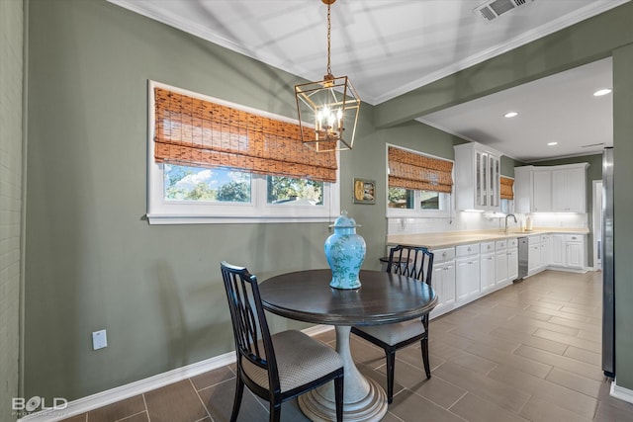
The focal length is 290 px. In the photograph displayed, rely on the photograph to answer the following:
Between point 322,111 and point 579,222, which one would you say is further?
point 579,222

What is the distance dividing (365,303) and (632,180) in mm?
1977

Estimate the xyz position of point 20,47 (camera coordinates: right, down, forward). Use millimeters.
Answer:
(-1603, -883, 1550)

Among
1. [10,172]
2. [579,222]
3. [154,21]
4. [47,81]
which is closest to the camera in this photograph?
[10,172]

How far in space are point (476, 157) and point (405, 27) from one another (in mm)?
3289

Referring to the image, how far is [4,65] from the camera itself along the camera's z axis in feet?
4.20

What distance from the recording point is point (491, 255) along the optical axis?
4.36 meters

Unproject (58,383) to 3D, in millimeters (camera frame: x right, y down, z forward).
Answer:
(-1547, 1039, 1720)

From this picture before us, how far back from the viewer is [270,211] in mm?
2699

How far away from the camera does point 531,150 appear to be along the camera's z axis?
5938 mm

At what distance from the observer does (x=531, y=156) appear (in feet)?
21.3

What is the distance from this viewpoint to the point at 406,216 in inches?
157

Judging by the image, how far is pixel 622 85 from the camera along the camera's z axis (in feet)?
6.23

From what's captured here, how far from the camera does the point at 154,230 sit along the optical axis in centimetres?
205

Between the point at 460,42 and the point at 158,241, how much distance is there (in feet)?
9.29

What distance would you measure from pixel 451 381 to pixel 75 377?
2.50 m

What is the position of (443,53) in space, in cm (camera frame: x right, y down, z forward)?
(112, -138, 252)

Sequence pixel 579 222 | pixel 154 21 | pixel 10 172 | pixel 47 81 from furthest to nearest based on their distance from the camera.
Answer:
1. pixel 579 222
2. pixel 154 21
3. pixel 47 81
4. pixel 10 172

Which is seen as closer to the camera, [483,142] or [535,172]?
[483,142]

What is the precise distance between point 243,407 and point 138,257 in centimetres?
121

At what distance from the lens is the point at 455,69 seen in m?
2.72

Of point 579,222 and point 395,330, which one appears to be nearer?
point 395,330

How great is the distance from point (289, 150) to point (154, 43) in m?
1.29
